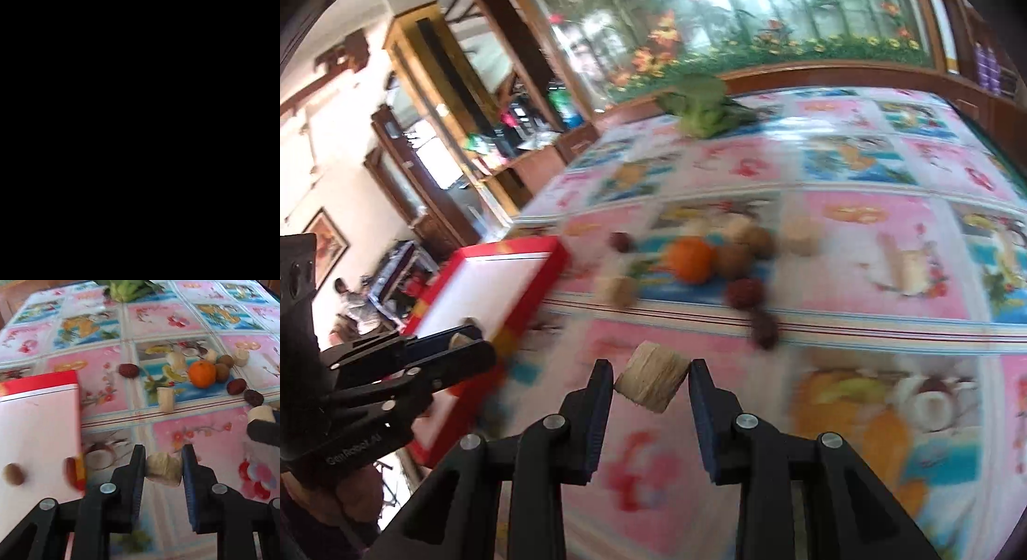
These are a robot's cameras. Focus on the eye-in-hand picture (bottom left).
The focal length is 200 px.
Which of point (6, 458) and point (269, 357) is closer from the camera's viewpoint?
point (6, 458)

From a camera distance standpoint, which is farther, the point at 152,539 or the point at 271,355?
the point at 271,355

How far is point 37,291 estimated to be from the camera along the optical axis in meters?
0.96

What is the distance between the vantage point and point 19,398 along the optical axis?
0.23m

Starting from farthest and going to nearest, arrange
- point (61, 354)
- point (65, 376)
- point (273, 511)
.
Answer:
point (61, 354), point (65, 376), point (273, 511)

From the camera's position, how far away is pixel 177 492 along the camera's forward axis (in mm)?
167

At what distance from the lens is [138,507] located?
85 mm

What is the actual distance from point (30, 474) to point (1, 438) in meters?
0.07

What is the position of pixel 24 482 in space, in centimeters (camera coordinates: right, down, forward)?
(-11.6, 6.4, 17.0)

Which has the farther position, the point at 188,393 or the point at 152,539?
the point at 188,393

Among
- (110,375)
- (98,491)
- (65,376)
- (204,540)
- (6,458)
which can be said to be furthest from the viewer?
(110,375)

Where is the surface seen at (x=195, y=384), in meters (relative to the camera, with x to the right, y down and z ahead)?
(0.065, -0.041, 0.225)

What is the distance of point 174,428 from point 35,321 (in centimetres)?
40.1

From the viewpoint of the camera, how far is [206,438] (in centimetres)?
19.5

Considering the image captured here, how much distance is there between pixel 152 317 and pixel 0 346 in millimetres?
319

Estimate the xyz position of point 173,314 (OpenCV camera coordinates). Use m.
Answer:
(0.061, -0.204, 0.347)

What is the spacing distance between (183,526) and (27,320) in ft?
1.64

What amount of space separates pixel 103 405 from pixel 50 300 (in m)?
0.43

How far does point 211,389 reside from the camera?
23.2 cm

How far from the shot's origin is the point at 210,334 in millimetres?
300

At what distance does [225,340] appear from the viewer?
29.1cm

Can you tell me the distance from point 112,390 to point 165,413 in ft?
0.23

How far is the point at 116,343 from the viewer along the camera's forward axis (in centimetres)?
29.9
